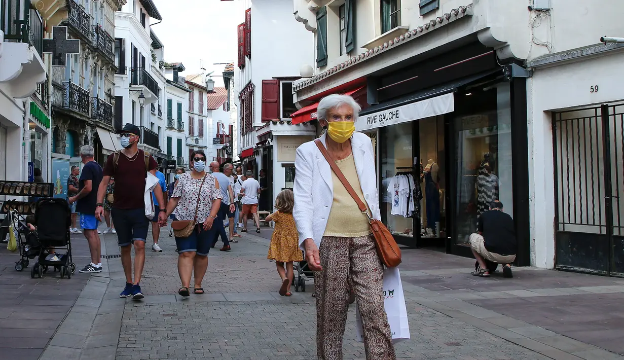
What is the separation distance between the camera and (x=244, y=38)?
35.3 metres

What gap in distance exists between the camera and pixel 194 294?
7840 millimetres

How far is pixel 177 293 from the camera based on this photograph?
793 cm

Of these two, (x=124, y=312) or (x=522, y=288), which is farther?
(x=522, y=288)

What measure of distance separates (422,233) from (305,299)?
7170 millimetres

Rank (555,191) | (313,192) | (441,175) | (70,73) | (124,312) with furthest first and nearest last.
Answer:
1. (70,73)
2. (441,175)
3. (555,191)
4. (124,312)
5. (313,192)

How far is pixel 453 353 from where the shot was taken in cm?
523

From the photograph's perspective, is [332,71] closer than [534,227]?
No

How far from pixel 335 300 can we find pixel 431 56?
9.83 meters

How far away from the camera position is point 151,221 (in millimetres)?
13680

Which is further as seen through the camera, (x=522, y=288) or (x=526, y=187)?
(x=526, y=187)

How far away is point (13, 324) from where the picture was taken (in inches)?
229

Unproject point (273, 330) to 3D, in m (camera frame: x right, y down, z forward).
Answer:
(-0.37, 1.44, 6.01)

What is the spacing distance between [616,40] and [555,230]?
372cm

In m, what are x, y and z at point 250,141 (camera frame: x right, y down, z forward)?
(-3.49, -2.16, 35.66)

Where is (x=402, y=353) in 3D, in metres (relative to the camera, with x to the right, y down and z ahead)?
(0.75, 1.43, 5.23)

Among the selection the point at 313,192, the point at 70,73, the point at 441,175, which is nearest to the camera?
the point at 313,192

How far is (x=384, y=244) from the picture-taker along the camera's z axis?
3.95 m

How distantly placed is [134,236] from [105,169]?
899 mm

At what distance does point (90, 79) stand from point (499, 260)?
27.5 metres

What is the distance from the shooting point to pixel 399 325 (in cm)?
401

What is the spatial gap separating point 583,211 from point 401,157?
5.65 metres

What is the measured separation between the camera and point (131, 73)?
42.0m
